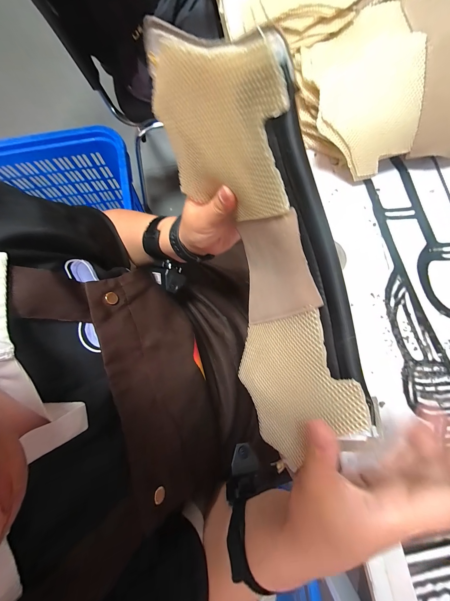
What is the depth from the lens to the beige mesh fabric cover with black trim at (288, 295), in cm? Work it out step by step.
Edge pixels: (190, 34), (294, 473)
Physical span across the view ≈ 35.6 cm
Apparent span = √((294 − 190)² + (473 − 34)²) = 451 px
Focal length ≈ 240 px
Distance from the camera = focal length × physical span / apparent span = 240 × 35.6 / 451 = 18.9 cm
